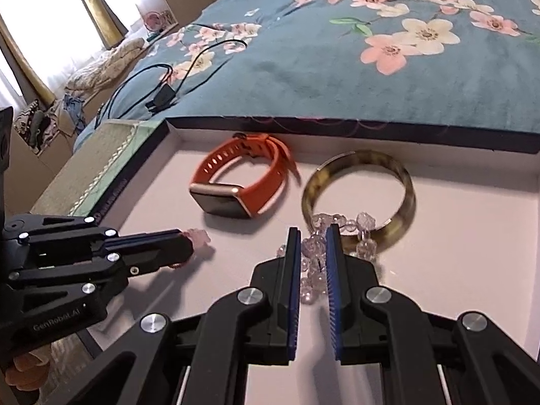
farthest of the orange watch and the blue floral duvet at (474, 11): the blue floral duvet
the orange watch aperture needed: 69 millimeters
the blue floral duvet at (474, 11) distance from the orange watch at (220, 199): 495 millimeters
